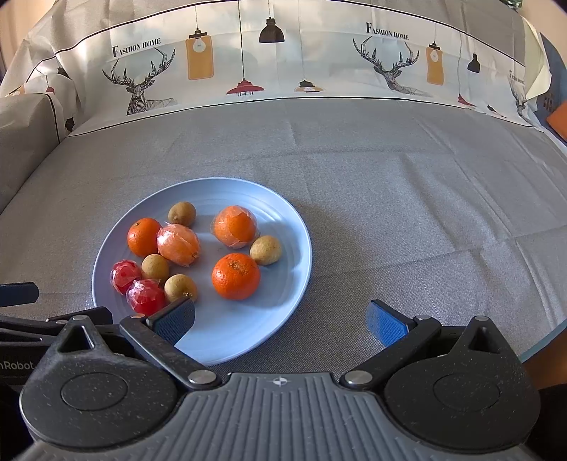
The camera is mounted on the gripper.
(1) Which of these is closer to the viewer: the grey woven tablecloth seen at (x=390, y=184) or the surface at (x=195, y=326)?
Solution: For the grey woven tablecloth seen at (x=390, y=184) versus the surface at (x=195, y=326), closer to the camera is the surface at (x=195, y=326).
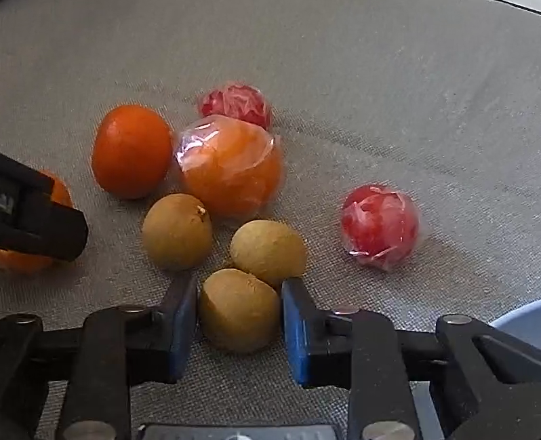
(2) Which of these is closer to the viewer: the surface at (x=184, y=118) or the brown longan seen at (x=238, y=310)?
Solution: For the surface at (x=184, y=118) versus the brown longan seen at (x=238, y=310), closer to the camera is the brown longan seen at (x=238, y=310).
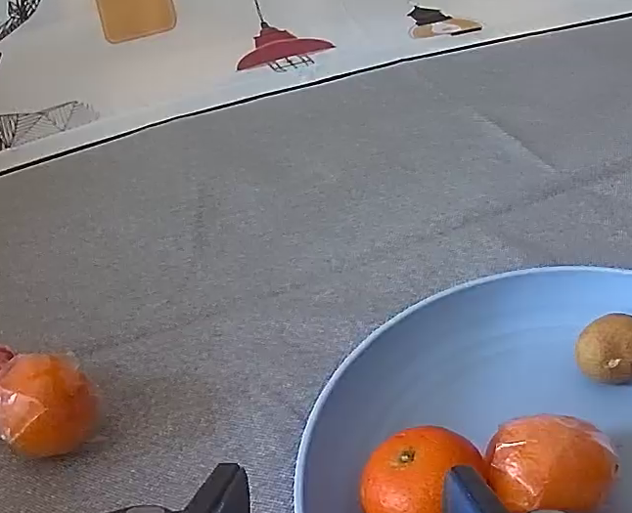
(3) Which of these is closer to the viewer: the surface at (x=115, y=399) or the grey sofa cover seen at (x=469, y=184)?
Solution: For the surface at (x=115, y=399) versus the grey sofa cover seen at (x=469, y=184), closer to the camera is the surface at (x=115, y=399).
